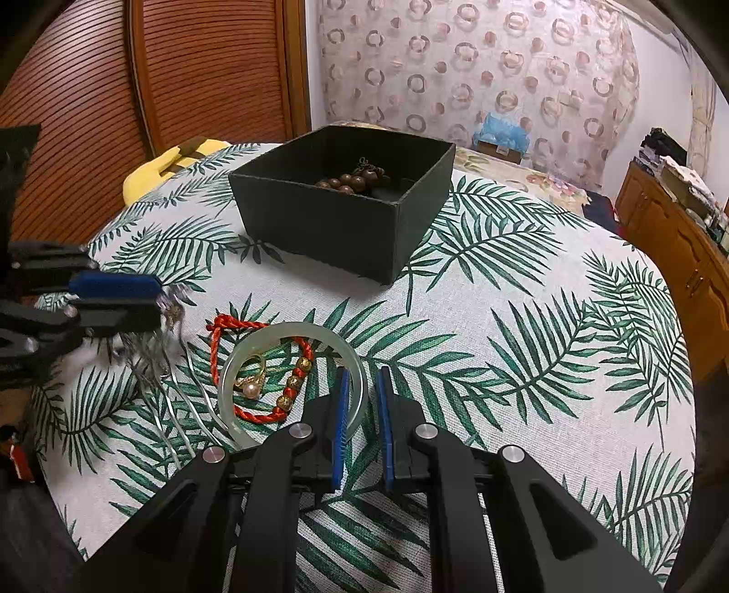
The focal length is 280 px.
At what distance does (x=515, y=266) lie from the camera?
7.13 inches

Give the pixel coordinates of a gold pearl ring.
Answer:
[252,381]

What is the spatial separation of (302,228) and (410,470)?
14.9 cm

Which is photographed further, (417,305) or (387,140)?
(387,140)

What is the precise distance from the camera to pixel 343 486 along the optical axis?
100mm

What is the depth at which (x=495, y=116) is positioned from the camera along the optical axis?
143.3cm

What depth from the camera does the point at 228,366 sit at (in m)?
0.128

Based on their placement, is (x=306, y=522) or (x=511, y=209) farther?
(x=511, y=209)

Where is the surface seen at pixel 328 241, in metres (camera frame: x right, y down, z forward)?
(-0.021, -0.040, 0.167)

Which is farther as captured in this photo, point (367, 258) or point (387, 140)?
point (387, 140)

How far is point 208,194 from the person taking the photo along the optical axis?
27.3cm

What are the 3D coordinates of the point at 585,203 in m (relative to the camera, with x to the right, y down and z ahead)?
(0.965, -0.454, 0.868)

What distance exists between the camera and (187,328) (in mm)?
152

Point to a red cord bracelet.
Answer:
(216, 350)

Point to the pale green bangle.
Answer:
[292, 379]

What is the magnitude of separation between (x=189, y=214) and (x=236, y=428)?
24.1 centimetres

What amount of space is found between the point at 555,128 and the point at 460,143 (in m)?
0.728

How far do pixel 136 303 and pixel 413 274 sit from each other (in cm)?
16.0

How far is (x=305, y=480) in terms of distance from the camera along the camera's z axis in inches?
2.52

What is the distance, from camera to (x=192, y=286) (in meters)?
0.176
